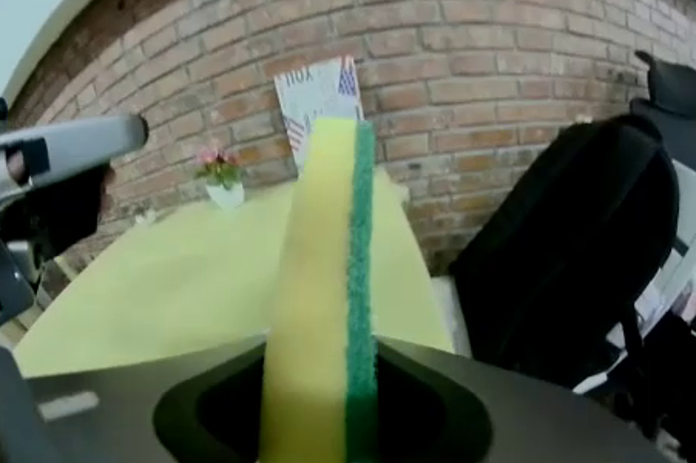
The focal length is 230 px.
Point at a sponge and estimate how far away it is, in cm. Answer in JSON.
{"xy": [320, 361], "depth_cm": 7.5}
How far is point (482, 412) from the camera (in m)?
0.04
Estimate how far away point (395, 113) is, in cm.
50.4
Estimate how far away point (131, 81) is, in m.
0.47
